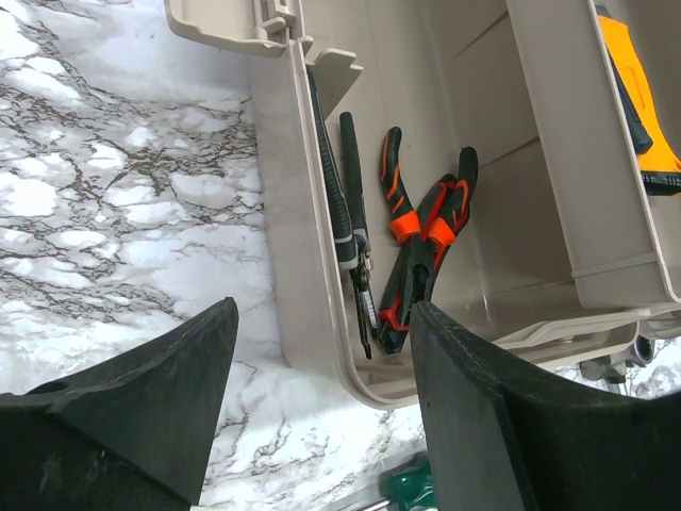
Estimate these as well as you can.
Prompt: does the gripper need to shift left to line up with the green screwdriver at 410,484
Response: No.

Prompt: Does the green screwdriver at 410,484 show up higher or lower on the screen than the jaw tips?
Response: Lower.

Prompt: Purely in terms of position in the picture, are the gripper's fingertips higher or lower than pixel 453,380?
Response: Higher.

